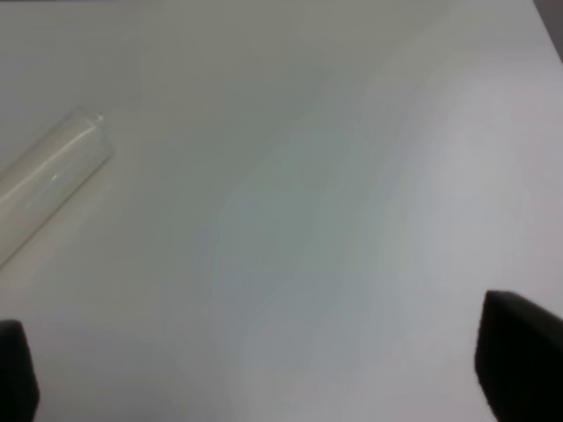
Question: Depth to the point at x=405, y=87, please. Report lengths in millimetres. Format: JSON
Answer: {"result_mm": 535}

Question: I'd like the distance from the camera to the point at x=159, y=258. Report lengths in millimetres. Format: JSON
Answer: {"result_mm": 418}

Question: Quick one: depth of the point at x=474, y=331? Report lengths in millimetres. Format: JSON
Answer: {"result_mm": 388}

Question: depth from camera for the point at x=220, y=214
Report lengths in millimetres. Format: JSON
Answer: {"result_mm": 444}

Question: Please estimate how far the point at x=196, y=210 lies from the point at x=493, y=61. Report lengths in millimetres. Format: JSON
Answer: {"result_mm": 345}

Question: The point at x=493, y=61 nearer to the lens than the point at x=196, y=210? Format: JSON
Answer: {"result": false}

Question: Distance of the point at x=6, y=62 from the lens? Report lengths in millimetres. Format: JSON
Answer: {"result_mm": 544}

